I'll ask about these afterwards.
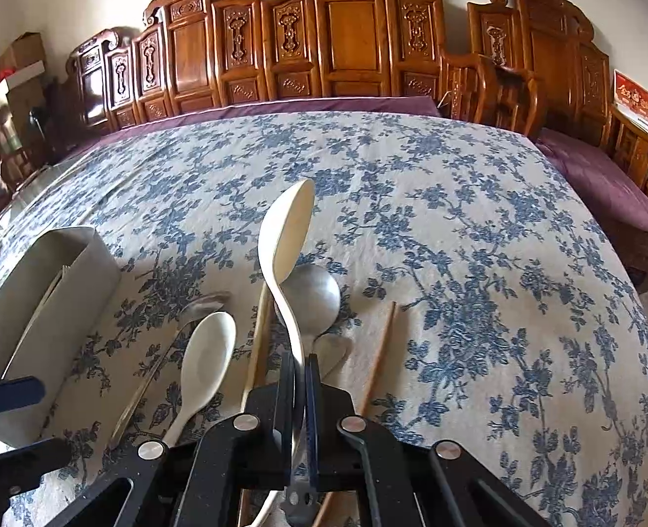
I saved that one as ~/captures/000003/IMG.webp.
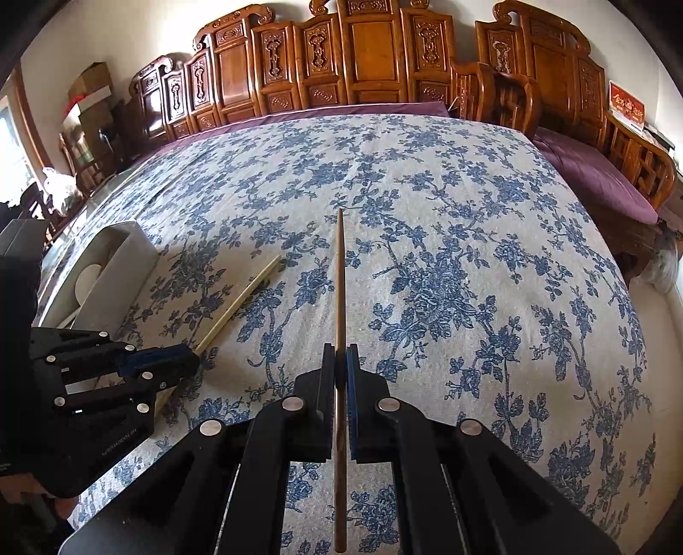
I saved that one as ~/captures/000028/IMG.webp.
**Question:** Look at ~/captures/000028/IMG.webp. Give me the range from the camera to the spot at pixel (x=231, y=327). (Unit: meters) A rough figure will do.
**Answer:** 0.19 m

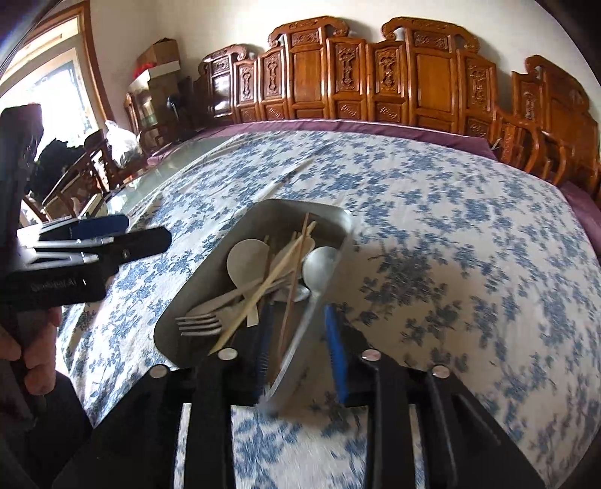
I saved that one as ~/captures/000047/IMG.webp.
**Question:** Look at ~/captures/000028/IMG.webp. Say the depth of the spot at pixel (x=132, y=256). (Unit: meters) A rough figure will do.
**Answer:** 0.21 m

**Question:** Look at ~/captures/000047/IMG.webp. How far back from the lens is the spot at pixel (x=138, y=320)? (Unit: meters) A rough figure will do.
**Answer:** 0.23 m

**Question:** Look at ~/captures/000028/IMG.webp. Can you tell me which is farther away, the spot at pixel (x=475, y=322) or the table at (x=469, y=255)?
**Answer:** The table at (x=469, y=255)

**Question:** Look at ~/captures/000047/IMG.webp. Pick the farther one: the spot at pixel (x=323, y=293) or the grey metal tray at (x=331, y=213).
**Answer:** The grey metal tray at (x=331, y=213)

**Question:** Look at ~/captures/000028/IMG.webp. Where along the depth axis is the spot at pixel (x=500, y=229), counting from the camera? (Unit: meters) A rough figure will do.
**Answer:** 0.21 m

